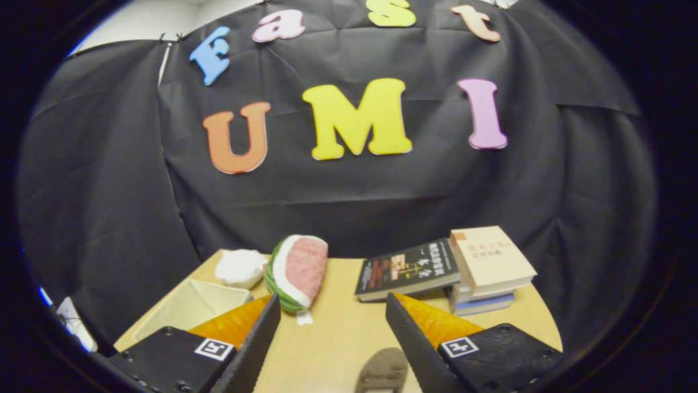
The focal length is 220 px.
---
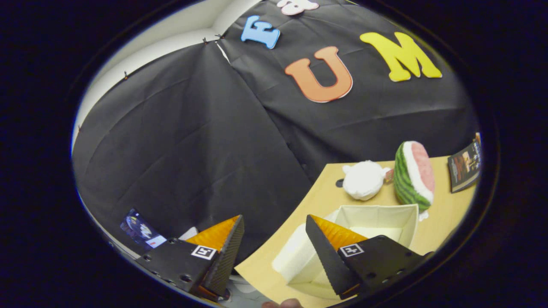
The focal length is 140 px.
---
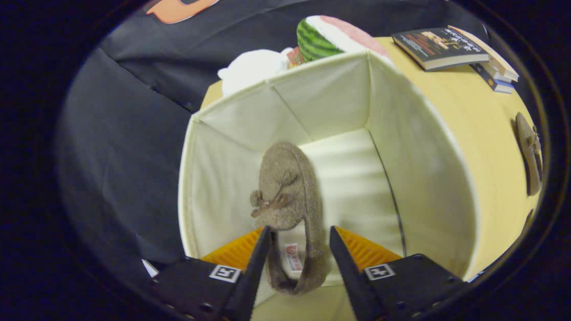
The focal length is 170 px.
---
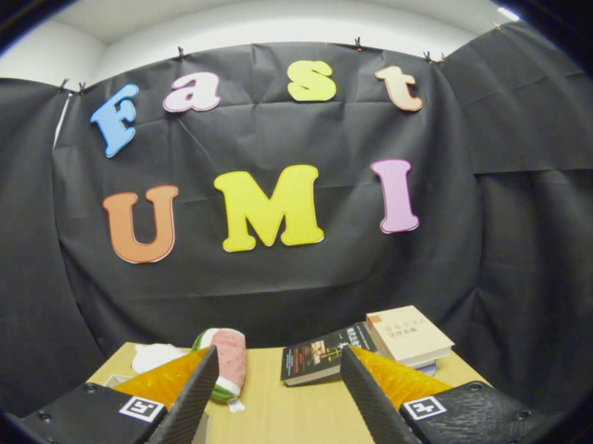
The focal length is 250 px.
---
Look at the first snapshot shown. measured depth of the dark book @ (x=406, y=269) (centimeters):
51.0
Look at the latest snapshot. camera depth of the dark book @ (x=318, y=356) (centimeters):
57.0
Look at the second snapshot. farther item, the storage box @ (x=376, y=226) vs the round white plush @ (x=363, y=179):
round white plush
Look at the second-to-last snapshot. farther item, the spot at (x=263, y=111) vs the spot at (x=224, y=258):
spot at (x=263, y=111)
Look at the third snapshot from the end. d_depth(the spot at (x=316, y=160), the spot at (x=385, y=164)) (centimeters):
40.9
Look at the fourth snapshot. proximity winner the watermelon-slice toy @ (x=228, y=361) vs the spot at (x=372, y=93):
watermelon-slice toy @ (x=228, y=361)
